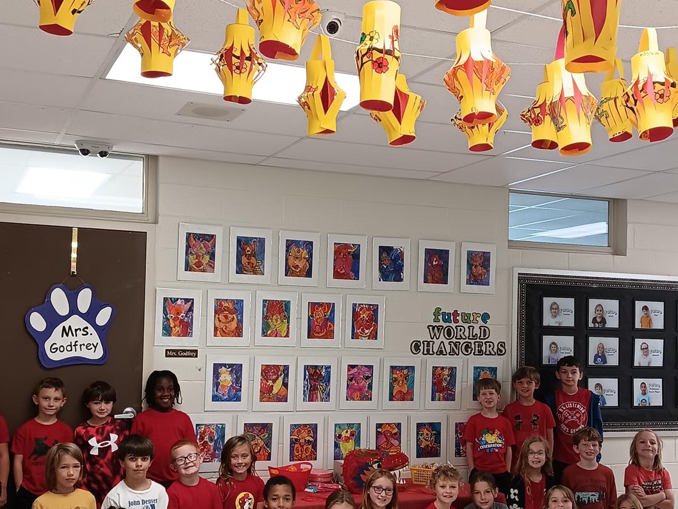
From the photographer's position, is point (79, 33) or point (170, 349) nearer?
point (79, 33)

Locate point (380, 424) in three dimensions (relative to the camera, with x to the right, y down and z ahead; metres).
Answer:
(0.28, 1.15, 6.04)

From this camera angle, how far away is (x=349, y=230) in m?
6.07

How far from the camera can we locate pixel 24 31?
3.33 metres

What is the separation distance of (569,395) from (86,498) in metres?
3.45

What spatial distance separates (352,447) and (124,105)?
110 inches

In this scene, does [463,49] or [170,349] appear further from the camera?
[170,349]

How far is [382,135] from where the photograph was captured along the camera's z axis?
4.93 m

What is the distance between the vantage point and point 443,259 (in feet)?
20.8

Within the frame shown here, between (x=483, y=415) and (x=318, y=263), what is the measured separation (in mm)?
1550

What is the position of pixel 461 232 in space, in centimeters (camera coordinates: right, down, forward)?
(86, -15, 639)

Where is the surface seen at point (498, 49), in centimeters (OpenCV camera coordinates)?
(60, -77, 344)

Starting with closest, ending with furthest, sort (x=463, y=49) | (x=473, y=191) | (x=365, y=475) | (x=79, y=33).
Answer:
(x=463, y=49) → (x=79, y=33) → (x=365, y=475) → (x=473, y=191)

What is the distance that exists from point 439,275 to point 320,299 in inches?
35.8

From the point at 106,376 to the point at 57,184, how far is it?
118cm

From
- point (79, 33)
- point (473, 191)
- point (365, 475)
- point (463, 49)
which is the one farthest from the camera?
point (473, 191)

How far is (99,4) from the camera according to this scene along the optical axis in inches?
120

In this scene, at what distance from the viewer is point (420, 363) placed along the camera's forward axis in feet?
20.3

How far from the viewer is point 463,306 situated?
636 centimetres

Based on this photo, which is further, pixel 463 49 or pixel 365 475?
pixel 365 475

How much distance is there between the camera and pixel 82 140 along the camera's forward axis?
515 centimetres

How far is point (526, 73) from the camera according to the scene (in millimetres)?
3690

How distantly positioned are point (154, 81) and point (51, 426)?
85.6 inches
